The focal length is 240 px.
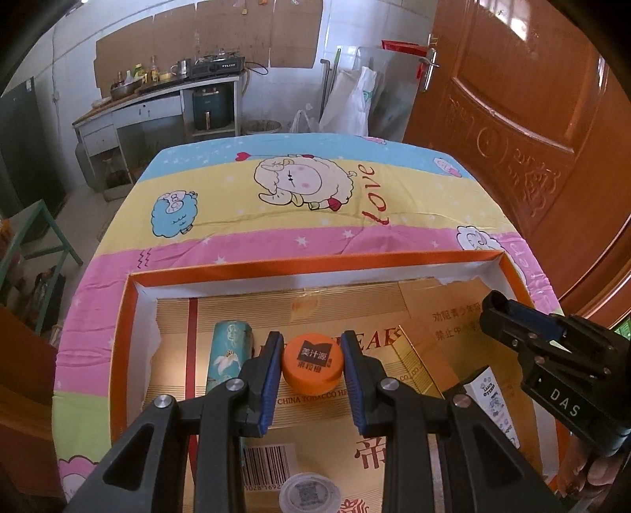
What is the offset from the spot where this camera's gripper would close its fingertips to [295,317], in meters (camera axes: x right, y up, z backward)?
(-0.011, 0.009, -0.020)

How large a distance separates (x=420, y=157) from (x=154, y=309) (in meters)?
0.418

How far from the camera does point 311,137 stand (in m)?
0.333

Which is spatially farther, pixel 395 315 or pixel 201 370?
pixel 395 315

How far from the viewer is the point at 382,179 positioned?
0.272m

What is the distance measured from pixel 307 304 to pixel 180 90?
149.9 centimetres

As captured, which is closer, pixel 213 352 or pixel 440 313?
pixel 213 352

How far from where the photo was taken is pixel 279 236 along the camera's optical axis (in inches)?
7.75

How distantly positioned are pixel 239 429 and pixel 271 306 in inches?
3.65

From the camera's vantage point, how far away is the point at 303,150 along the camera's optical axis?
29.8 cm

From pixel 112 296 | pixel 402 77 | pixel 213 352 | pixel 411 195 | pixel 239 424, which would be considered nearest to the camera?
pixel 239 424

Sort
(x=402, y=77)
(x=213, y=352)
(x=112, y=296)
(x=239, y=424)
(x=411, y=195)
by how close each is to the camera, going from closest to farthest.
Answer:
(x=239, y=424), (x=213, y=352), (x=112, y=296), (x=411, y=195), (x=402, y=77)

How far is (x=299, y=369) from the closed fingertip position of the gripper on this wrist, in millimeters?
27

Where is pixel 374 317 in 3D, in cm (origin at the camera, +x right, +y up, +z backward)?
(4.1, -2.7, -15.6)

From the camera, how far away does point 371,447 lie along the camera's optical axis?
0.106 meters

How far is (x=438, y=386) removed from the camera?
0.113m

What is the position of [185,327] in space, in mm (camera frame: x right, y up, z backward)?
(-82, -33, -137)

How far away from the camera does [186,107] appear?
3.377ft

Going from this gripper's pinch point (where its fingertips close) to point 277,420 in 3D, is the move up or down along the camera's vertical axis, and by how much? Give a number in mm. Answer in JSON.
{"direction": "down", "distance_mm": 42}

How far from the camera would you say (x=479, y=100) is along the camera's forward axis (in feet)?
1.404

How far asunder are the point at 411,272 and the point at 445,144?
2.436 ft

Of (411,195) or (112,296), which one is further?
(411,195)

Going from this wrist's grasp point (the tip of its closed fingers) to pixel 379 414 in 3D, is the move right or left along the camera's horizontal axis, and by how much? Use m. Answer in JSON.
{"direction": "right", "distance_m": 0.022}

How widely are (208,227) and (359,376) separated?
0.574 ft

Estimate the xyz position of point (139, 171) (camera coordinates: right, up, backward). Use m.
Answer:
(-1.211, 0.728, -1.247)

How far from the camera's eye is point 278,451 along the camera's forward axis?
0.101 m

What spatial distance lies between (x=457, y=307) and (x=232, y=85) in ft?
5.131
